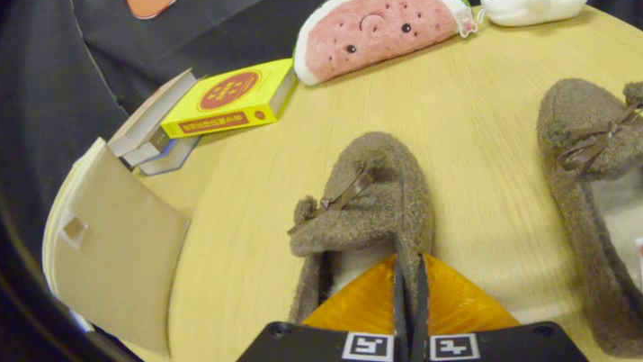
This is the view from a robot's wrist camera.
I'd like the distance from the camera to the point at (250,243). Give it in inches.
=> 12.0 inches
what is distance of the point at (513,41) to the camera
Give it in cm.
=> 31.1 centimetres
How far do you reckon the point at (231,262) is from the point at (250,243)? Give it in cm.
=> 3.6 centimetres
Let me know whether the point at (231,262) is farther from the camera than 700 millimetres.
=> No
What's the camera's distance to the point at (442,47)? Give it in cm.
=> 40.1 centimetres
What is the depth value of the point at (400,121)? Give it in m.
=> 0.321 metres
